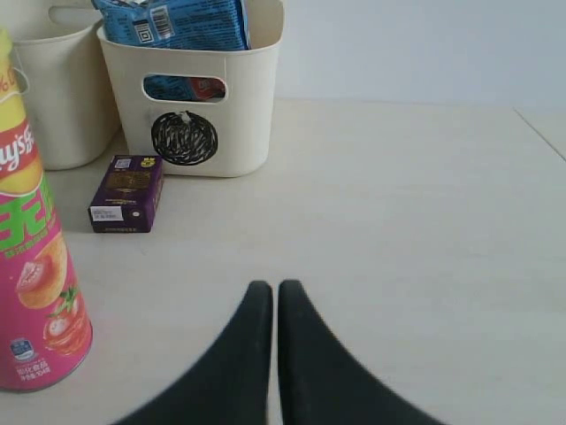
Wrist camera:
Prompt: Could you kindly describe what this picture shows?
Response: The picture shows a pale tabletop with a colourful pink canister on the left, a small dark purple box, two off-white bins at the back, one of them holding blue packaging, and dark gripper fingers at the bottom edge.

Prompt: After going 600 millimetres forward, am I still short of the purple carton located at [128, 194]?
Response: no

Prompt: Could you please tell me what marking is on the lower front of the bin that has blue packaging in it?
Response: It has a black oval marking with fine pale lines in it.

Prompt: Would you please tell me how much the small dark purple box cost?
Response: I'm sorry, but the photo doesn't show what the box cost, so I can't tell.

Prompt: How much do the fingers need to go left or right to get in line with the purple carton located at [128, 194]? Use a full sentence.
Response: The TCP must translate sideways to align with the purple carton located at [128, 194], by 135 millimetres left.

